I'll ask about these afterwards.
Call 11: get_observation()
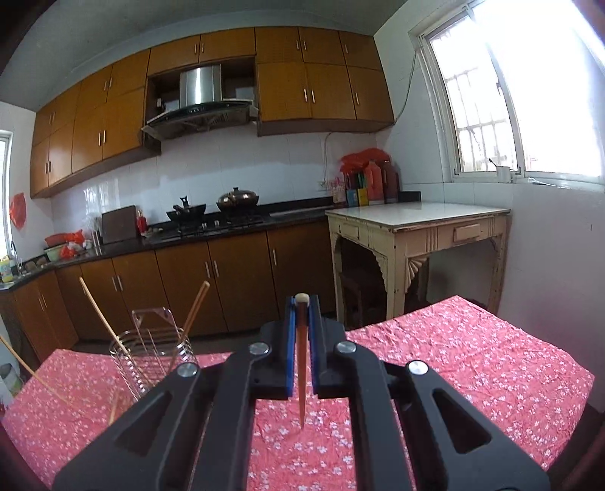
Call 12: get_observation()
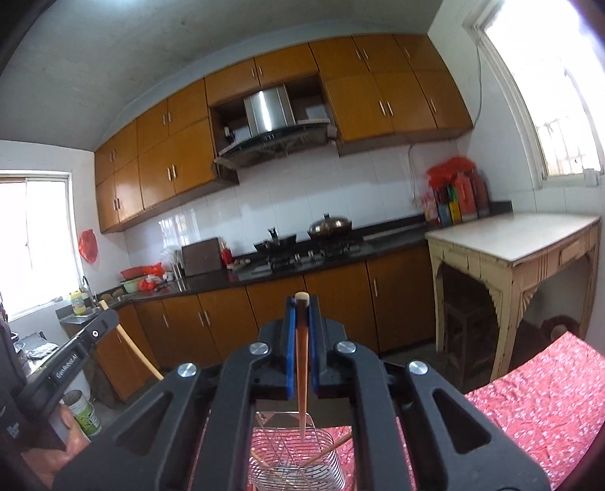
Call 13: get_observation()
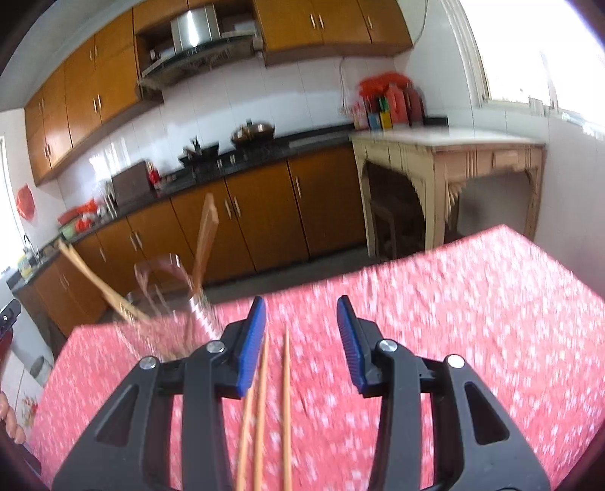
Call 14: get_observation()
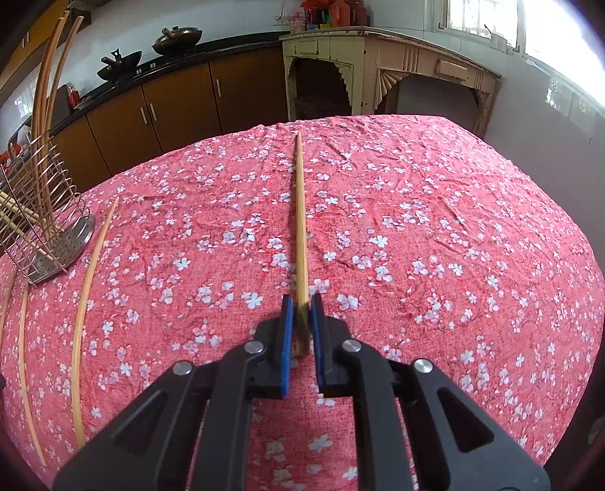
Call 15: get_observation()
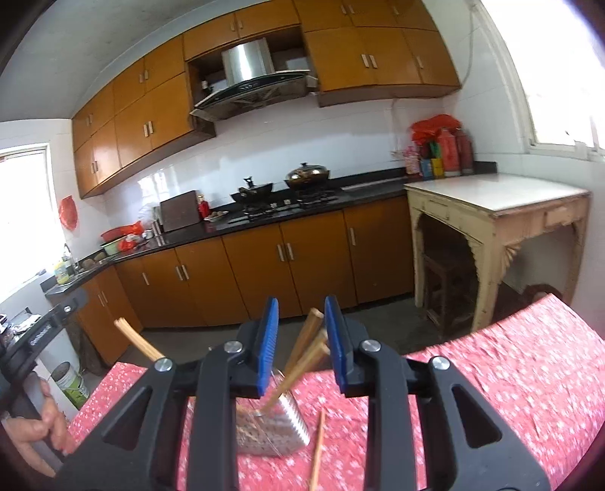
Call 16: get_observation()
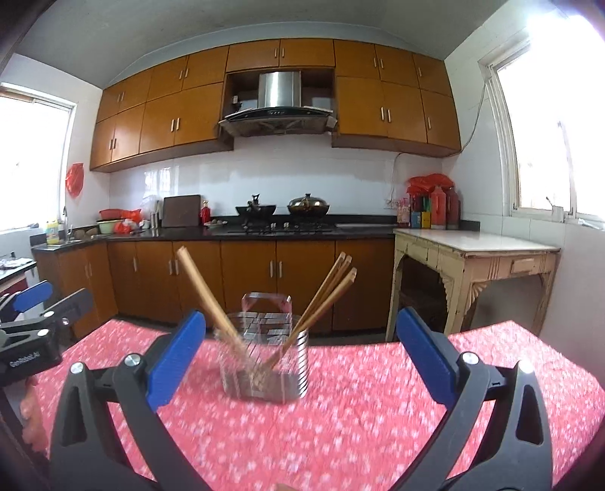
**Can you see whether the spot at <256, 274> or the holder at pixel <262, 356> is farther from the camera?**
The spot at <256, 274>

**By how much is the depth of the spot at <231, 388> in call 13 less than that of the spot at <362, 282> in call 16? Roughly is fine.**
1.4 m

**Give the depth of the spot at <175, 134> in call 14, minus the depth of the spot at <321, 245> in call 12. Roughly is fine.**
-0.6 m

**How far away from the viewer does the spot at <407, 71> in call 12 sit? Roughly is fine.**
1.2 m

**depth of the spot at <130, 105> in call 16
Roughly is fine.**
1.4 m

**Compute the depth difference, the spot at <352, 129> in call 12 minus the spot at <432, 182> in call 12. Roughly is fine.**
-0.2 m

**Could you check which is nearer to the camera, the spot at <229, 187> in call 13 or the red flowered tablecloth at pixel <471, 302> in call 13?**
The red flowered tablecloth at pixel <471, 302> in call 13

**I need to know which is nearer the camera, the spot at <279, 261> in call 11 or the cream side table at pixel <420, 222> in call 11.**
The cream side table at pixel <420, 222> in call 11

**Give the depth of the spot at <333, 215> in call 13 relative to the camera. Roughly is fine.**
1.4 m

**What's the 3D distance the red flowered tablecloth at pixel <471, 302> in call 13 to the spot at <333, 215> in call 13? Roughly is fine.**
1.2 m

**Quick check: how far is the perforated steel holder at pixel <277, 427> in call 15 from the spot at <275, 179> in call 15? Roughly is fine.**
1.7 m

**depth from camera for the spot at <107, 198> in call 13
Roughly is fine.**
1.5 m

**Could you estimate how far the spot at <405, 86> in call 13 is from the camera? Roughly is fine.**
1.3 m

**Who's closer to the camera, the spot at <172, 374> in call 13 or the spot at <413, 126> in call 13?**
The spot at <172, 374> in call 13

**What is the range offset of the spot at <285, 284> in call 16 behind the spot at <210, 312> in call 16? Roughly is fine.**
1.2 m

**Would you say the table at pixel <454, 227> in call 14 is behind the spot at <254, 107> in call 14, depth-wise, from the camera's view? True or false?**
False

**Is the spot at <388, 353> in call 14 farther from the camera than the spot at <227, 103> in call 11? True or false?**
False

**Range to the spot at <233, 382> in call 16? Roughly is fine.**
0.3 m

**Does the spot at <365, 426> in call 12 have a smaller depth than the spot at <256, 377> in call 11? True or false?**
True

